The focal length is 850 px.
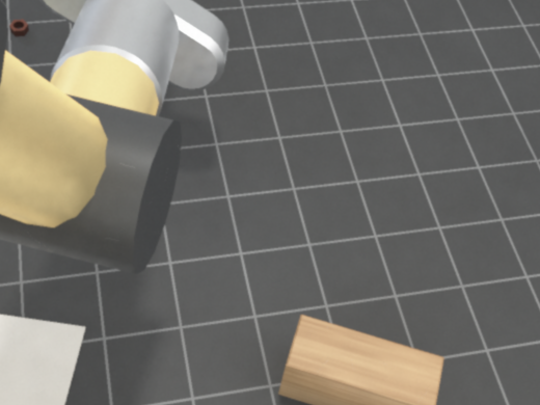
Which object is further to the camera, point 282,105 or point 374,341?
point 282,105

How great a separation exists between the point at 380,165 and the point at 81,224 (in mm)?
317

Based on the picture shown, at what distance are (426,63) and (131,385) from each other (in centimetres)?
36.8

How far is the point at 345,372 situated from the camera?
19.46 inches

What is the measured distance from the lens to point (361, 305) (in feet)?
1.876

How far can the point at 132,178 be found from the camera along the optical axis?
0.373 m

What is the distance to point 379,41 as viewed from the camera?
72.3 centimetres

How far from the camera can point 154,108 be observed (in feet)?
1.494

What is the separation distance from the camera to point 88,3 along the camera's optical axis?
499mm

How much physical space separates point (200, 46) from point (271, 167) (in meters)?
0.132

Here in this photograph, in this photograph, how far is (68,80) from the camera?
0.428 m

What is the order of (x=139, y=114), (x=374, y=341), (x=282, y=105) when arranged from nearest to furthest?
1. (x=139, y=114)
2. (x=374, y=341)
3. (x=282, y=105)

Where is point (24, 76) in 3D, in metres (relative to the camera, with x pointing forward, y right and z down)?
(0.312, -0.091, -0.047)

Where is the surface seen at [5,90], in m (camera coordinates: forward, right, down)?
(0.293, -0.092, -0.039)

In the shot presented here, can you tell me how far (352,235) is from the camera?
0.604m

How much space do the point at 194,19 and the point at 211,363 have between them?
21.9 cm

